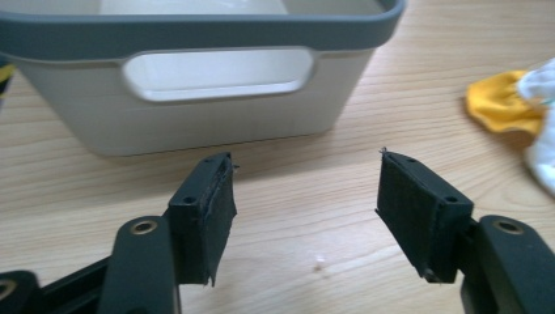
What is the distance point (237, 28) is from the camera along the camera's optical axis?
0.375 feet

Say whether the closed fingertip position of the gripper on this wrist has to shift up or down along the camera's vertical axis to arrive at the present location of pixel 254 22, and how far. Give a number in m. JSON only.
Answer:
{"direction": "up", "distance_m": 0.062}

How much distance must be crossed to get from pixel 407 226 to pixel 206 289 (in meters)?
0.100

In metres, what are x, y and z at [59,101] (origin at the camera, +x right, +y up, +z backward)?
(-0.100, 0.026, -0.129)

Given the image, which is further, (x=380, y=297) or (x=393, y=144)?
(x=393, y=144)

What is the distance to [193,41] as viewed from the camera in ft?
0.374

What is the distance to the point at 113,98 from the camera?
0.131 meters

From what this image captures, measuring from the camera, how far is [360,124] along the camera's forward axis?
216 mm

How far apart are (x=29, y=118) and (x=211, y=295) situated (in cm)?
16.3

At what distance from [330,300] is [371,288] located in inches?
0.91

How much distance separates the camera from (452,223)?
71 millimetres

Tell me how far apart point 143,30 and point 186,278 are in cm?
8.9

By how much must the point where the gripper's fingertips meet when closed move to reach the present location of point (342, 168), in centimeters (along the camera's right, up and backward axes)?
(3.4, 0.0, -7.7)

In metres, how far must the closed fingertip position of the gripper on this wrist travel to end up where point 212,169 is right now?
0.040

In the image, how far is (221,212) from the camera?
0.085 meters

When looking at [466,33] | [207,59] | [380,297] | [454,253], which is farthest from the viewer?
[466,33]

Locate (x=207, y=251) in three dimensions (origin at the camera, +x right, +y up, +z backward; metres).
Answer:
(-0.018, -0.024, -0.073)

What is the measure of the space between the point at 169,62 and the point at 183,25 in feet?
0.439

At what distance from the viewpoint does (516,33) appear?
0.349m

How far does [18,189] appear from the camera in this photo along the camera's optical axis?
0.153 metres

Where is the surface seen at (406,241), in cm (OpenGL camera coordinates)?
(3.9, -2.6, -8.6)

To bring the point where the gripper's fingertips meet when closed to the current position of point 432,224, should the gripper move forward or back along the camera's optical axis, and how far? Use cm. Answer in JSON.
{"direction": "back", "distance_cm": 4.0}

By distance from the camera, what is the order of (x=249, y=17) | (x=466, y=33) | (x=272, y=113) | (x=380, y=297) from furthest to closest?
(x=466, y=33), (x=272, y=113), (x=380, y=297), (x=249, y=17)

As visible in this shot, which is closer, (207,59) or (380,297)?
(380,297)

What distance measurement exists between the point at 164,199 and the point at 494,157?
0.779 ft

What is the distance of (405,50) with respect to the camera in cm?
28.9

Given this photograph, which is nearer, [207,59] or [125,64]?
[125,64]
